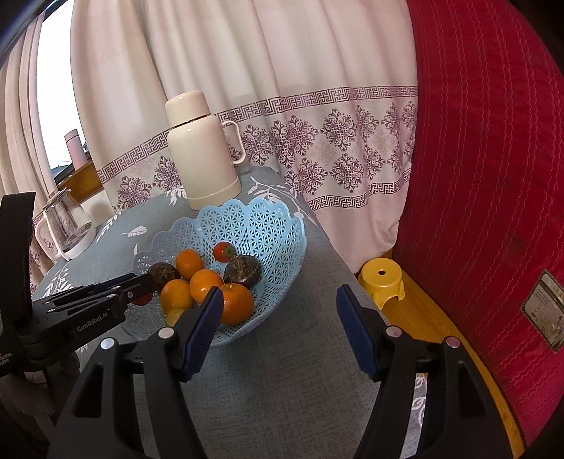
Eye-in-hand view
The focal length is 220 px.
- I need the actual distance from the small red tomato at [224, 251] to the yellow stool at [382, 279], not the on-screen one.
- Approximately 85.4 centimetres.
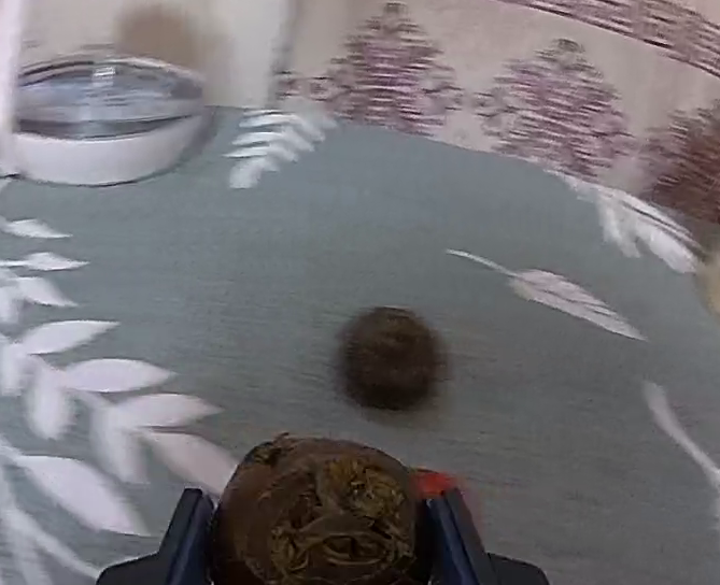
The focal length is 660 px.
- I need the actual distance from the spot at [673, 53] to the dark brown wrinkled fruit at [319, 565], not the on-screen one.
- Approximately 56.9 centimetres.
